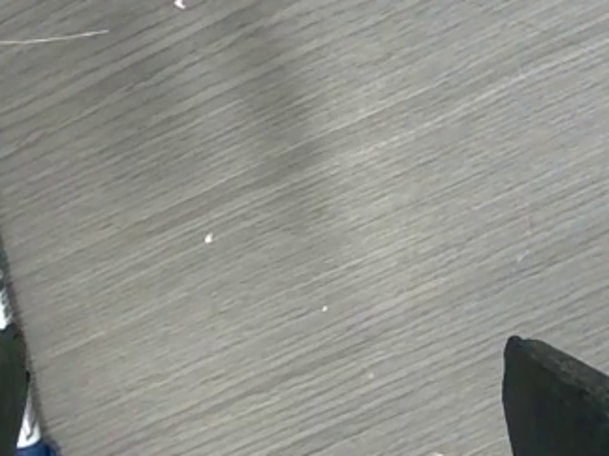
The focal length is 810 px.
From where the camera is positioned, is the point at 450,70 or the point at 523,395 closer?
the point at 523,395

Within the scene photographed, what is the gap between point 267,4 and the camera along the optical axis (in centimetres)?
24.6

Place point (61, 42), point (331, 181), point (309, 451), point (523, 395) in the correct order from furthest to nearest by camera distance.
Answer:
point (309, 451) > point (331, 181) > point (61, 42) > point (523, 395)

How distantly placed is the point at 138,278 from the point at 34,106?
63mm

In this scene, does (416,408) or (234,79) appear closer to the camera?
(234,79)

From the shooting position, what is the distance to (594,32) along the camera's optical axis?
10.23 inches

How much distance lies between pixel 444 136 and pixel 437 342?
0.235 feet

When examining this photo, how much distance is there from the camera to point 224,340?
272 millimetres

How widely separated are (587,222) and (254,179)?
0.371ft

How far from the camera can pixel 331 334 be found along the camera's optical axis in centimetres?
27.6

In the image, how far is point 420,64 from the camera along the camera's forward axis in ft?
0.840

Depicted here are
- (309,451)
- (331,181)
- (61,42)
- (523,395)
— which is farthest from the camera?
(309,451)

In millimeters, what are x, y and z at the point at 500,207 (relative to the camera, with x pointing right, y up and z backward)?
(65, 7, -271)

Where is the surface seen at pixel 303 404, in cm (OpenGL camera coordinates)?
(-0.1, -6.2, -28.2)

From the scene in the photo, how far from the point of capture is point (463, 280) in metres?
0.277

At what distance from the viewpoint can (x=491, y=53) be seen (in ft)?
0.846

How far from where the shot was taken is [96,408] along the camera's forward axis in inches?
10.75

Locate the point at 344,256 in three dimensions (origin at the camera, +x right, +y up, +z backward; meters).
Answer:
(0.013, -0.009, -0.270)

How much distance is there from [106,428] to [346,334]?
0.292 ft

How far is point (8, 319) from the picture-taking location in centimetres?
25.6

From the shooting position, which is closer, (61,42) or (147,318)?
(61,42)

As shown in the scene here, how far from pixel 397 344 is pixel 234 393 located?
0.192 ft
